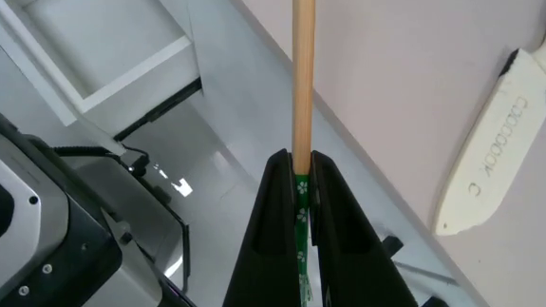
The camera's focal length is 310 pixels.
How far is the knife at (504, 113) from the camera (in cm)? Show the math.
Actual size ≈ 3.9 cm
Opposite edges: (485, 103), (538, 131)
Apparent size = √((538 − 485)² + (131 − 103)²) = 60 px
Depth = focal length × actual size ÷ apparent size = 310 × 3.9 ÷ 60 = 20.1 cm
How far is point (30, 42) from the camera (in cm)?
44.9
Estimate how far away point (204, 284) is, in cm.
93.7
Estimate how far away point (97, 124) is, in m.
0.495
